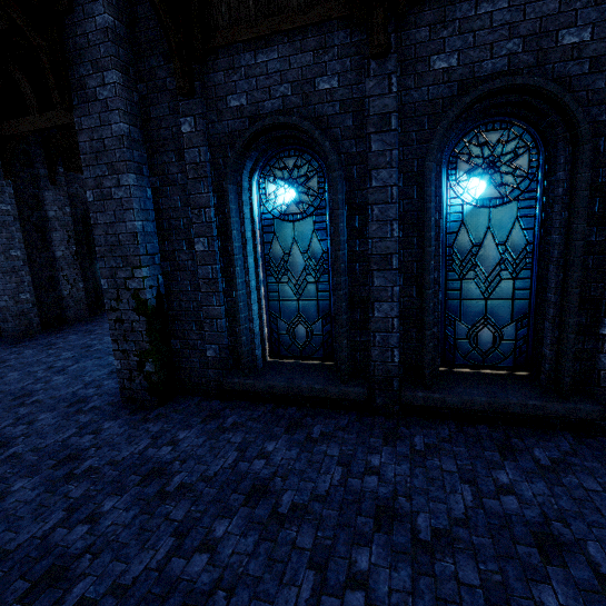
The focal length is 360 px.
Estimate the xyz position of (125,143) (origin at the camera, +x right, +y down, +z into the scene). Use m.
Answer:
(-2.89, -2.58, 5.65)

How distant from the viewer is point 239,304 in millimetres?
5951

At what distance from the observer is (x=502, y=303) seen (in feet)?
18.0

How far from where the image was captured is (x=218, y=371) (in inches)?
260

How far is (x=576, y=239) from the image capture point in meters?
4.50

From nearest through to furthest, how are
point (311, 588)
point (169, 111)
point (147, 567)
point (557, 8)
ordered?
1. point (311, 588)
2. point (147, 567)
3. point (557, 8)
4. point (169, 111)

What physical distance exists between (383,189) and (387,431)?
3604 mm

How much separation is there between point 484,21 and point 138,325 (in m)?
6.80

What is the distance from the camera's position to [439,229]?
5.08m

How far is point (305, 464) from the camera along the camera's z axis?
189 inches

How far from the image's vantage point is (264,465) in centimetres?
481

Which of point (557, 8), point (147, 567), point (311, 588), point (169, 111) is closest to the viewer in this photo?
point (311, 588)

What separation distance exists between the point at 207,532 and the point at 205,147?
5.39m

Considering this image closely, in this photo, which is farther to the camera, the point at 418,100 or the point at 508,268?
the point at 508,268

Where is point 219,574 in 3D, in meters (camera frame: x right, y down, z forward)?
(-0.78, 2.51, 3.31)

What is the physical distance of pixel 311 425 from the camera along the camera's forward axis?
5733 millimetres

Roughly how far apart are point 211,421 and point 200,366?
1187mm

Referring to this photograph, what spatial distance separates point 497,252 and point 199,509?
528 centimetres

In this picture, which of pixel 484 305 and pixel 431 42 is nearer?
pixel 431 42

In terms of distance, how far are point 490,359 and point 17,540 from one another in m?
6.54

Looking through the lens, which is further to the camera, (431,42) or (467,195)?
(467,195)

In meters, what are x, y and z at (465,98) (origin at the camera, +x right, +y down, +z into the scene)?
(2.02, -2.56, 4.48)

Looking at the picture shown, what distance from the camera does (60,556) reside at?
140 inches
